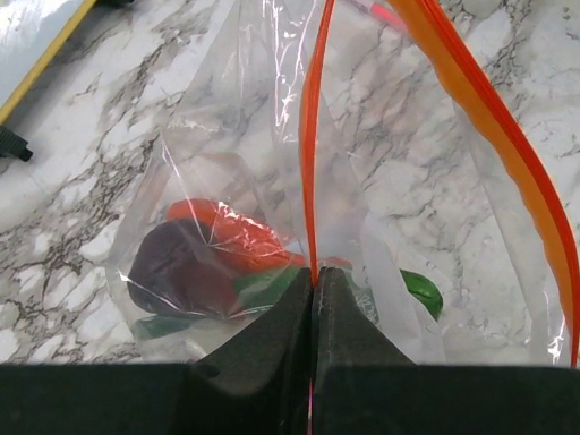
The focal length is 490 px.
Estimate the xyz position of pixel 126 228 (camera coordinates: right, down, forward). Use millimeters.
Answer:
(-105, 7, 331)

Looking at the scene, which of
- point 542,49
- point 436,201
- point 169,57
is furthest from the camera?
point 169,57

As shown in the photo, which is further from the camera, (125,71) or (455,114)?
(125,71)

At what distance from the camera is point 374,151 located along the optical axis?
1.040 ft

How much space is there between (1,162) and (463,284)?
0.335 metres

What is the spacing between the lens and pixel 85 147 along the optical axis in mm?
367

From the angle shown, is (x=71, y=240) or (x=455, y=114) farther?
(x=71, y=240)

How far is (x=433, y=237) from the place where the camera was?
0.942 ft

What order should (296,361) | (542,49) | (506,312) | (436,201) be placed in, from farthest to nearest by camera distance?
(542,49), (436,201), (506,312), (296,361)

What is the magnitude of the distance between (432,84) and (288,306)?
26.2 centimetres

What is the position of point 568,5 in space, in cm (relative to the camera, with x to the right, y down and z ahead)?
(19.7, -15.1, 32.7)

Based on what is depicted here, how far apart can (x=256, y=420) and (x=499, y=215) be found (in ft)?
0.880

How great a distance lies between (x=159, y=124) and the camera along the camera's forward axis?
36.1cm

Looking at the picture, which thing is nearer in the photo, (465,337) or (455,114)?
(465,337)

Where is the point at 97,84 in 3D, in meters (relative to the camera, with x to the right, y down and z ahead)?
(-0.144, -0.101, 0.388)

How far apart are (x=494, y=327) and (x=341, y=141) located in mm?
151

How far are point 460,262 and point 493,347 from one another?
1.99 inches

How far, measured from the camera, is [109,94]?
381mm

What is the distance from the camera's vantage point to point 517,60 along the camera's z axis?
0.319m

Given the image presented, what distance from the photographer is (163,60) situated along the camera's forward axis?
38.4cm

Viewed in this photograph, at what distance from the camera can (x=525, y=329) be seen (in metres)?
0.256

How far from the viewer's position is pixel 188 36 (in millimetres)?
388

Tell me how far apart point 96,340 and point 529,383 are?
0.313m
